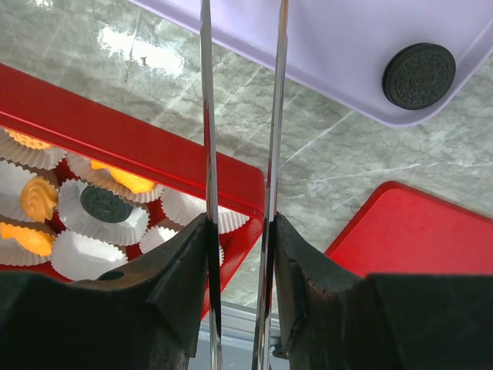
Query: What depth would a depth sensor at the camera report for the black cookie at (420, 73)? Answer in cm.
Result: about 20.8 centimetres
Query: fingertips—the lavender tray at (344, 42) distance? Answer in cm.
Result: about 14.8 centimetres
Query: Side of the black cookie at (420, 73) with respect to the end effector: left or right?
Result: right
